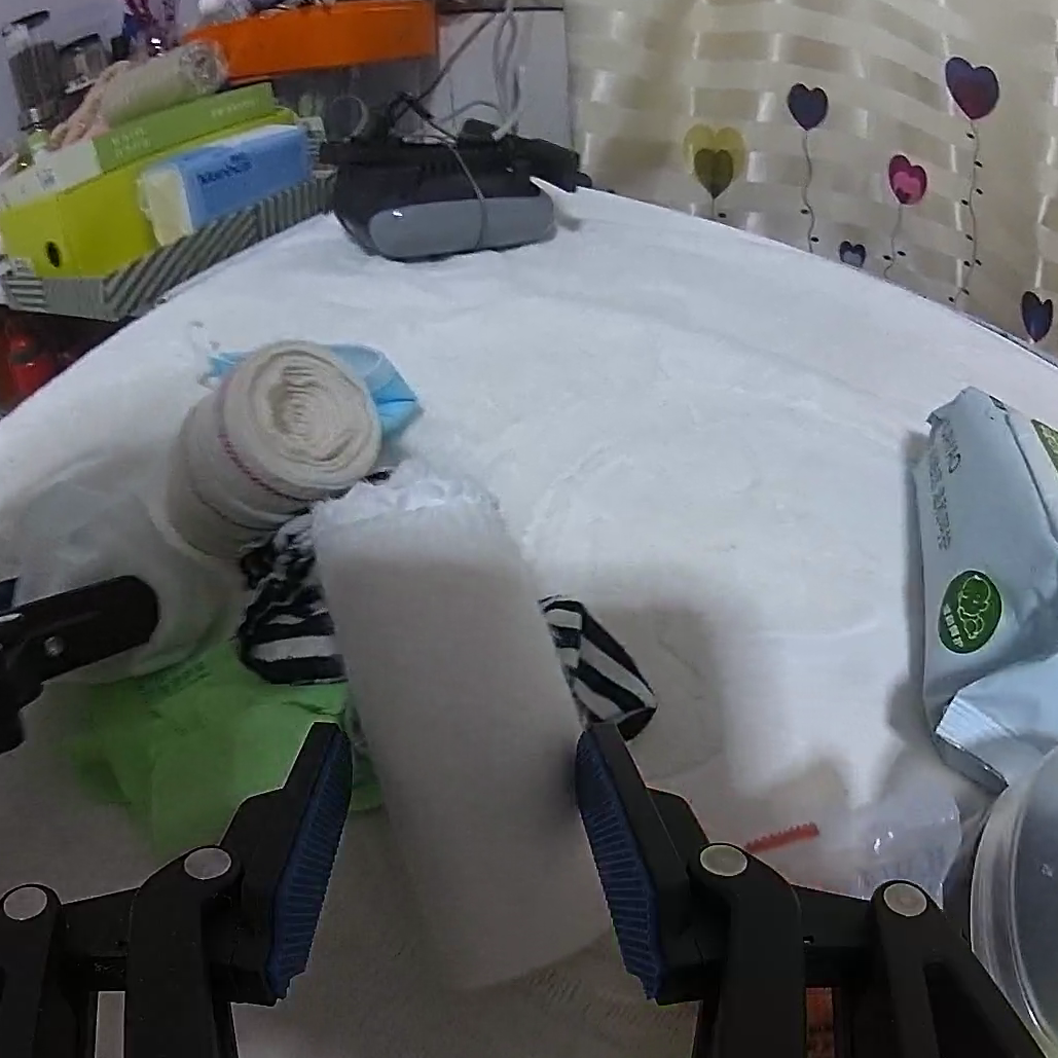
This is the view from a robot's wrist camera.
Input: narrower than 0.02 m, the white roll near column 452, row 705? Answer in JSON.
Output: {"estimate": false}
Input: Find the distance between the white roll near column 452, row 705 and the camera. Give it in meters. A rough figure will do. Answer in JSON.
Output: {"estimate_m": 0.11}
